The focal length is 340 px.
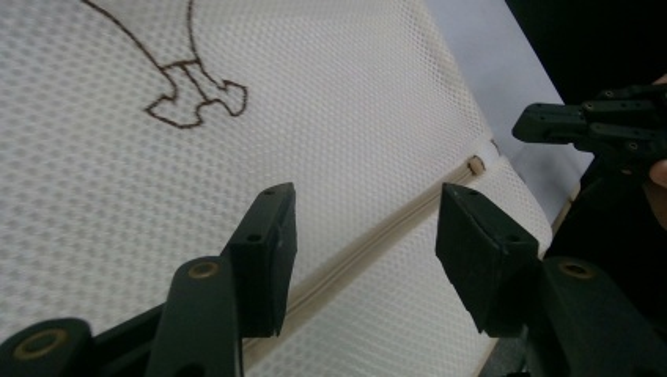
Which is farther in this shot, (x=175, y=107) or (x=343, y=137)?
(x=343, y=137)

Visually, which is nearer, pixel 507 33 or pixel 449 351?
pixel 449 351

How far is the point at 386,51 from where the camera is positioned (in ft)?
0.784

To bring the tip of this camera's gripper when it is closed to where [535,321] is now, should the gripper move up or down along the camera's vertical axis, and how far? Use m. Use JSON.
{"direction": "down", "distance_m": 0.019}

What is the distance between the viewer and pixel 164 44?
14.6cm

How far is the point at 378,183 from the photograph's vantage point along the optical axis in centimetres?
19.6

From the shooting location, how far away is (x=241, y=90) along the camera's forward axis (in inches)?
6.34

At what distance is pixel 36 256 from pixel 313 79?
144 mm

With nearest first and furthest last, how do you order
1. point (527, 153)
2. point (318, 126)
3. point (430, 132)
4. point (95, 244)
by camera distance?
point (95, 244) → point (318, 126) → point (430, 132) → point (527, 153)

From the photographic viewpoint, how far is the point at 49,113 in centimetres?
11.6

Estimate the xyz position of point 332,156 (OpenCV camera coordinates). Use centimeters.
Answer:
(-0.1, -1.7, 18.3)

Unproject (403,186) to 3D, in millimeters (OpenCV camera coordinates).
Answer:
(42, -2, 208)

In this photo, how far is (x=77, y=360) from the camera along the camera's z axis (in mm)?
50

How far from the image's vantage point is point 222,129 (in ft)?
0.495

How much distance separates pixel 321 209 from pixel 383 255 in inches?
1.68

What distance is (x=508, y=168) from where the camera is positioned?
0.907 feet

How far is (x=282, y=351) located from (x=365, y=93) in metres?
0.152

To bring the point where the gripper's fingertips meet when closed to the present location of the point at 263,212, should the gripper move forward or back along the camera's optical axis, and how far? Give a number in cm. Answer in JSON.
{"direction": "back", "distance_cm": 2.8}

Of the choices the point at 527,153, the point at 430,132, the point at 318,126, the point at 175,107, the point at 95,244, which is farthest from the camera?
the point at 527,153

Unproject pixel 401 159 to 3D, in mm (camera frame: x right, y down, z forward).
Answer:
(43, -18, 214)

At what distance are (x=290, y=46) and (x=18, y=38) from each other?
0.113 meters

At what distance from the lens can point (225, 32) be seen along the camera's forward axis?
16.3cm

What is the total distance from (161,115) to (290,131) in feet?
0.193

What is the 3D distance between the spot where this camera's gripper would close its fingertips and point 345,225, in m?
0.061

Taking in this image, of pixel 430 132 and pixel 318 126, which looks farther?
pixel 430 132

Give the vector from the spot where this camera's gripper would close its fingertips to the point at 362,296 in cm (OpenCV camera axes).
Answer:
(0.4, 4.5, 5.3)

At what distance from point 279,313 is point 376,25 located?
222 mm
